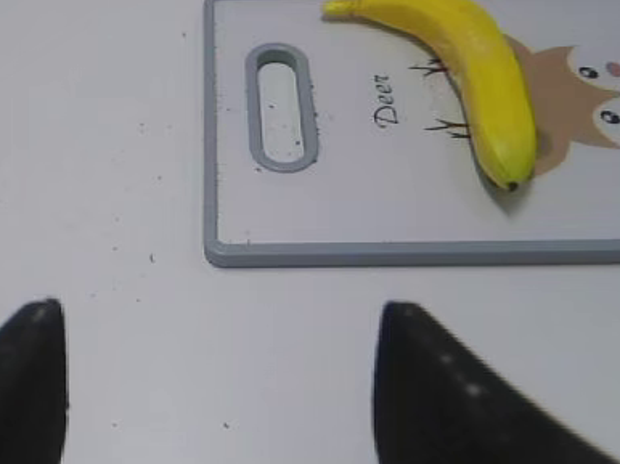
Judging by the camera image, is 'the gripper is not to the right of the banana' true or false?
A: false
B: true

B

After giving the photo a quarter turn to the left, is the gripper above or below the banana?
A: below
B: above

A

